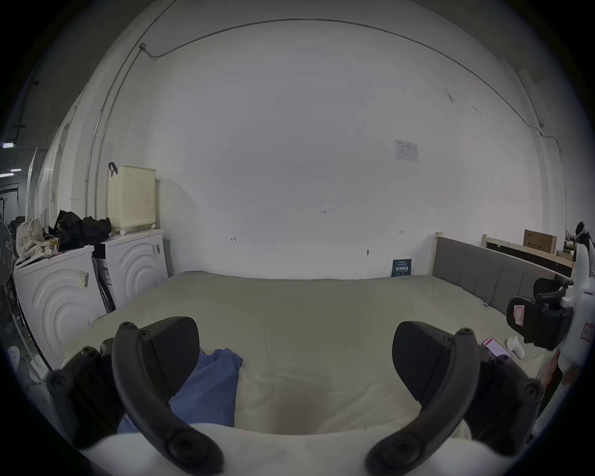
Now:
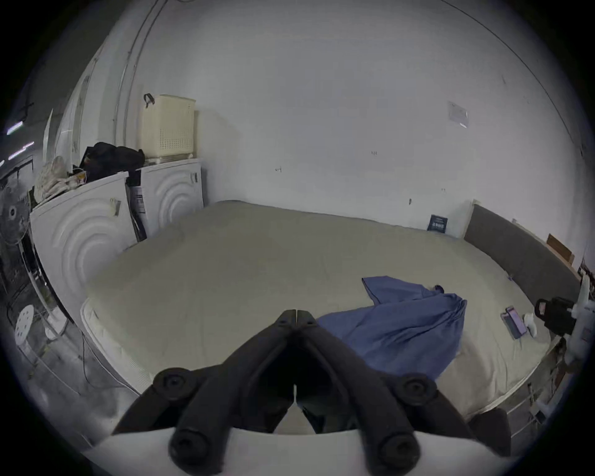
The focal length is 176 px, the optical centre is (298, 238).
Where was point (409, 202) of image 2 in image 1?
[367, 253]
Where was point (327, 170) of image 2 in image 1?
[279, 236]
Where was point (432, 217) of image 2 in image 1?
[394, 261]
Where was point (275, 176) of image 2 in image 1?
[231, 246]
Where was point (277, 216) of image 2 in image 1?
[233, 287]
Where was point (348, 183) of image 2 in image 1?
[301, 245]
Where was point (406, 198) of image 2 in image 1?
[363, 250]
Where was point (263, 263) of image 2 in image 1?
[209, 343]
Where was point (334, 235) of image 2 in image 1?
[284, 305]
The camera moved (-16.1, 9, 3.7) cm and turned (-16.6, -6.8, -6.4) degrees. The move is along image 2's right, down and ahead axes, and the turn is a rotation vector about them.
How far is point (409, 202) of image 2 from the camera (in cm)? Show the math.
Same point in image 1: (367, 253)
Lens distortion: too large to triangulate
Depth ≈ 109.6 cm
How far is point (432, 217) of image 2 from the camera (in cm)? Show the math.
Same point in image 1: (394, 261)
Lens distortion: too large to triangulate
Depth ≈ 109.5 cm
